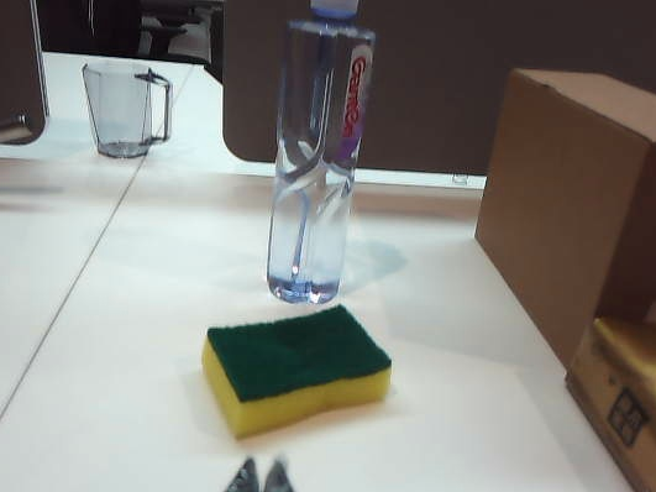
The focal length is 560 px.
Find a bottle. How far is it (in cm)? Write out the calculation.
Pixel: (326, 69)
Opposite edges: (277, 136), (359, 146)
Span in the image = √((359 − 277)² + (146 − 136)²) = 83 px
Actual span ≈ 6.1 cm
Distance from the camera = focal length × actual span ÷ span in the image = 560 × 6.1 ÷ 83 = 41.2 cm
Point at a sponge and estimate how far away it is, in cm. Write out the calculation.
Pixel: (279, 372)
Opposite edges: (212, 386), (374, 342)
Span in the image = √((374 − 212)² + (386 − 342)²) = 168 px
Actual span ≈ 10.8 cm
Distance from the camera = focal length × actual span ÷ span in the image = 560 × 10.8 ÷ 168 = 36.0 cm
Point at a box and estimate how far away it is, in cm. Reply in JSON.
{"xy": [591, 230], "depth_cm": 38.4}
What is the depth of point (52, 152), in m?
0.720
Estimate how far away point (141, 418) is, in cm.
33.1
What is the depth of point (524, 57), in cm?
66.1
